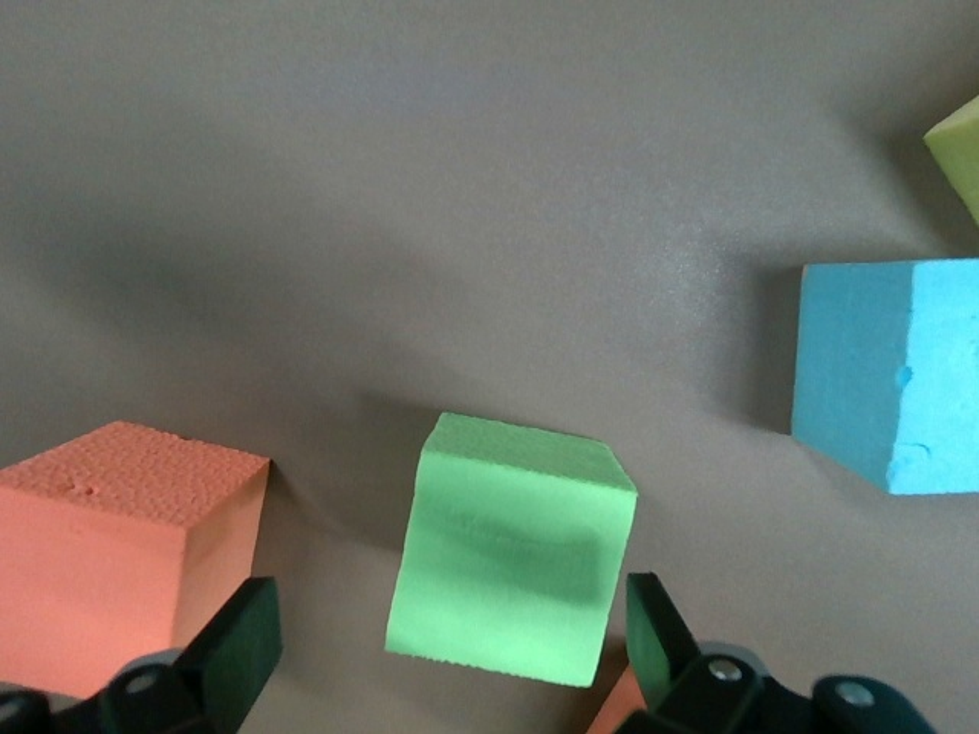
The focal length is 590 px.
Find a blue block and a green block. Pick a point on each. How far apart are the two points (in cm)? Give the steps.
Blue block: pixel (889, 329), depth ≈ 15.5 cm
Green block: pixel (522, 511), depth ≈ 15.4 cm
Offset across the image ≈ 10.8 cm
Depth offset = 15.5 - 15.4 = 0.1 cm
Distance = √(offset across the image² + depth offset²) = √(10.8² + 0.1²) = 10.8 cm
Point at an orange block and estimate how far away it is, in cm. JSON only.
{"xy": [130, 520], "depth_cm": 15.9}
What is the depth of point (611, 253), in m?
0.20
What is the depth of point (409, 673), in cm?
23.3
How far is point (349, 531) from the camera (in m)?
0.22
